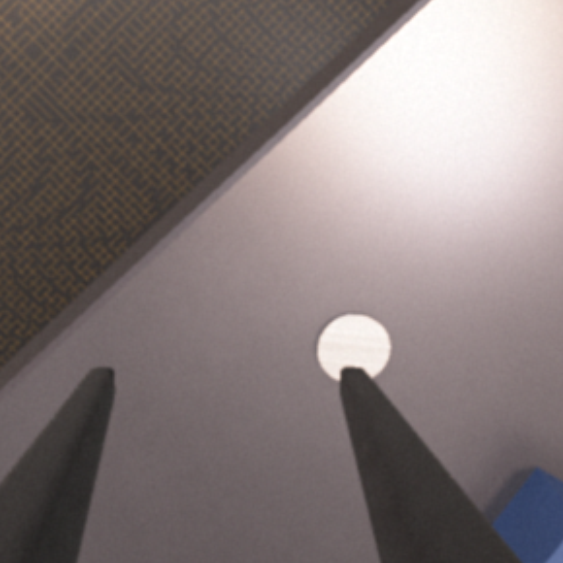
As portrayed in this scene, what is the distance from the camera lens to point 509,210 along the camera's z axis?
0.222 metres

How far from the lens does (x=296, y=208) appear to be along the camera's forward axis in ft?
0.706

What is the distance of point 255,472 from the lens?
241mm

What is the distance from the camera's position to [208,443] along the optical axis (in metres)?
0.237

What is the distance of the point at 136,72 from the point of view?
0.867 meters

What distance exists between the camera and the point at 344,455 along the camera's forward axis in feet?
0.794

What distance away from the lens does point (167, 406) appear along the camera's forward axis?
0.231 meters

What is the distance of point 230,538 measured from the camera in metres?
0.248

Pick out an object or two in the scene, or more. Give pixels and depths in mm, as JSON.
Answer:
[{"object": "coin", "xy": [354, 344], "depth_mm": 228}]
